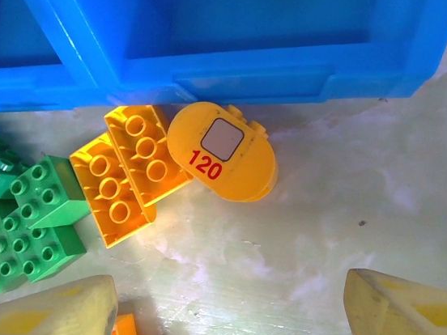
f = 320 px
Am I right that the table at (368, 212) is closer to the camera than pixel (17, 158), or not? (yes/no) Yes
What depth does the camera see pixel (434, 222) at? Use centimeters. Approx. 16.7 cm
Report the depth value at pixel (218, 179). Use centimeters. Approx. 16.5 cm
